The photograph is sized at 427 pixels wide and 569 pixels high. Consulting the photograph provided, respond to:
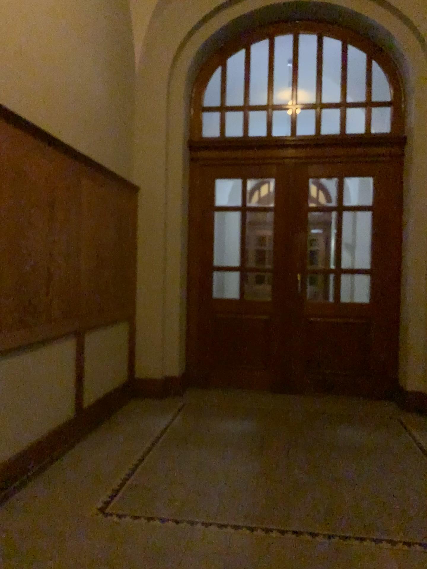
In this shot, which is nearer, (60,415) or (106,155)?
(60,415)

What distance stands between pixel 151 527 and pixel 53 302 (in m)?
1.60

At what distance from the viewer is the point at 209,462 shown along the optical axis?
335 cm

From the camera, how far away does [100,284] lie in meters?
4.18

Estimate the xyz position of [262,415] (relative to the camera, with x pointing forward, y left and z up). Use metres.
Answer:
(4.45, -0.46, -1.28)

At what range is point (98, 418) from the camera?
13.7ft

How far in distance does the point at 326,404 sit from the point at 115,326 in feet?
7.44

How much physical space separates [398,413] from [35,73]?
13.9ft

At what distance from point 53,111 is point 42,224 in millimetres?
830

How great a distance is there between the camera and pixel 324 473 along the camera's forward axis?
10.6 ft

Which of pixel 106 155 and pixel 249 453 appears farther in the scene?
pixel 106 155

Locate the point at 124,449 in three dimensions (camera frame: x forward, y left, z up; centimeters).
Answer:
(356, 66, -127)

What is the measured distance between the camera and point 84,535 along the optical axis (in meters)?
2.41

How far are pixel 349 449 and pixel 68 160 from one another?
9.97ft

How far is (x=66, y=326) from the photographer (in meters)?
3.54

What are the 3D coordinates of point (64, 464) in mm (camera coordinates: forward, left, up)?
(3248, 1007, -1267)

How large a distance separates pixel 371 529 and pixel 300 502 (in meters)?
0.42

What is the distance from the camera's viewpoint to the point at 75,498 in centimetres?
279

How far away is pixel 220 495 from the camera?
2.86 metres

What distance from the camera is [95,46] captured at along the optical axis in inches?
157
